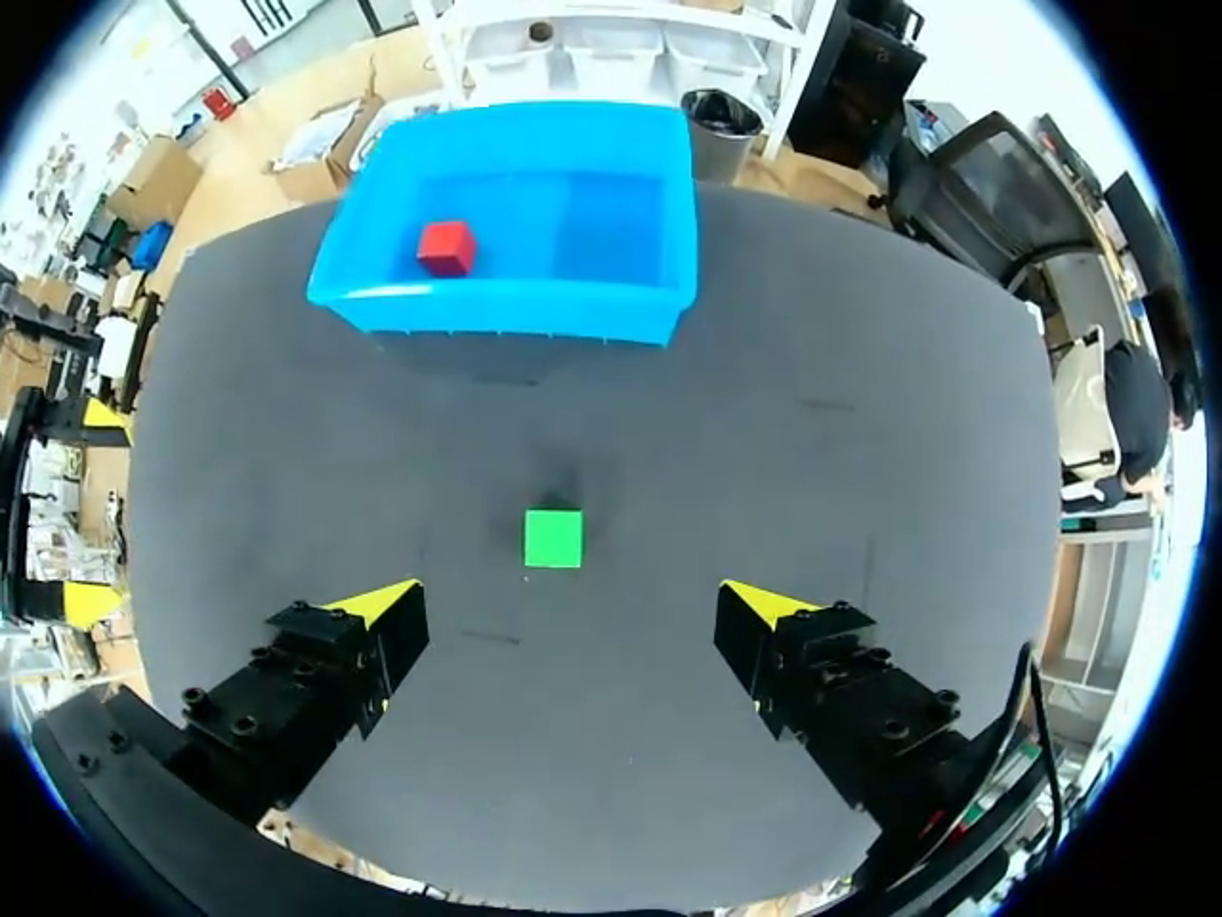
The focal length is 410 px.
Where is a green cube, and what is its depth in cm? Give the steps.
Pixel: (556, 537)
Edges: (524, 538), (583, 538)
Apparent size = 583 - 524 = 59 px
Actual size ≈ 3.0 cm
Distance from the camera = focal length · actual size / apparent size = 410 · 3.0 / 59 = 20.8 cm
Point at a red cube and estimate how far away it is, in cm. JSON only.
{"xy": [443, 247], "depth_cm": 22.9}
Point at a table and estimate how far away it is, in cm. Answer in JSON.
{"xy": [860, 480], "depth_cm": 22.5}
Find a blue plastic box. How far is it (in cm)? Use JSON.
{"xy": [506, 312], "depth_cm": 21.5}
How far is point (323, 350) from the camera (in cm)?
25.4
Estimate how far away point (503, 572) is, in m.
0.228
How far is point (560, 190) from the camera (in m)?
0.263
